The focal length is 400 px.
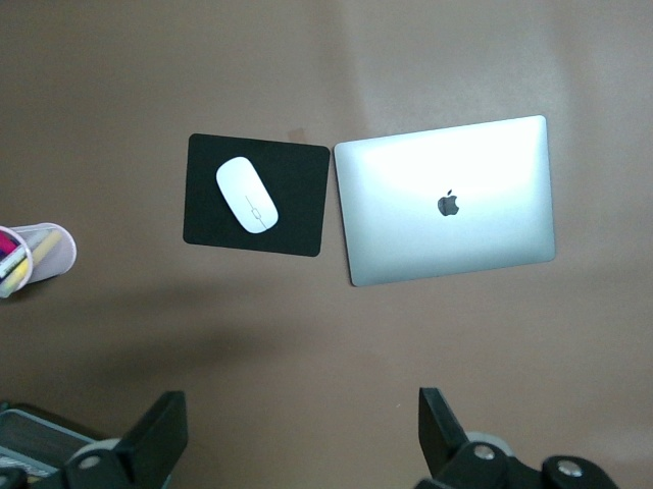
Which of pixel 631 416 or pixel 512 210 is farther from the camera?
pixel 631 416

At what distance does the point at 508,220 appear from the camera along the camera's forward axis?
57.2 cm

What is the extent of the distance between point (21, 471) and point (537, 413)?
686mm

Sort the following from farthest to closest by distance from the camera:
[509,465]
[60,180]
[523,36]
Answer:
[60,180], [523,36], [509,465]

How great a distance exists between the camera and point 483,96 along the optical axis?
1.827 feet

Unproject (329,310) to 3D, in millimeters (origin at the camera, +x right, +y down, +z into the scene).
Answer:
(-1, 93, 601)

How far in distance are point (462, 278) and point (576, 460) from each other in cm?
51.4

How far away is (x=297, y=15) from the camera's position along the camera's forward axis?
0.548 metres

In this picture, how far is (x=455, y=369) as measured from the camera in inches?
24.00

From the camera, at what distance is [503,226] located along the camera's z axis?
57.4 centimetres

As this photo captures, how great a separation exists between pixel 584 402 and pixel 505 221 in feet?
1.043

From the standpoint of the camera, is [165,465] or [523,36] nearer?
[165,465]

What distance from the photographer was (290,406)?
24.48 inches

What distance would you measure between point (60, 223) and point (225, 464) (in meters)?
0.457

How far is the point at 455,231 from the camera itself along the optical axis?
1.888 feet

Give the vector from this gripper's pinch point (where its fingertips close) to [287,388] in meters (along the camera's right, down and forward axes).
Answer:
(-0.056, 0.157, 0.454)

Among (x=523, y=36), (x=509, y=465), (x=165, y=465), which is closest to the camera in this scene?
(x=509, y=465)

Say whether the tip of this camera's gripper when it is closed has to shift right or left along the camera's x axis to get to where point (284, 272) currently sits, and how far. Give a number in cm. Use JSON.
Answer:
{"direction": "left", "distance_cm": 5.8}

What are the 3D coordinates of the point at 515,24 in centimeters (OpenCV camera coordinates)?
(25.8, -31.2, 54.4)

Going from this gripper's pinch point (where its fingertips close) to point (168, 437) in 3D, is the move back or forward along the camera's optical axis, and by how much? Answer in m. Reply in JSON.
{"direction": "back", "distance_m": 0.030}

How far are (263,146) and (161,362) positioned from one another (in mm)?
370

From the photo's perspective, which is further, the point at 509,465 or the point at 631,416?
the point at 631,416

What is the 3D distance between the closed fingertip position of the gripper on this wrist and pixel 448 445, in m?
0.068

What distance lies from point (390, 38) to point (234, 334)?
1.607 feet

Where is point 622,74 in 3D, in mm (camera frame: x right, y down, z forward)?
(411, -244, 550)

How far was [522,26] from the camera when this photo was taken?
0.544 meters

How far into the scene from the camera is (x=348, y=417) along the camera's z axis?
623 millimetres
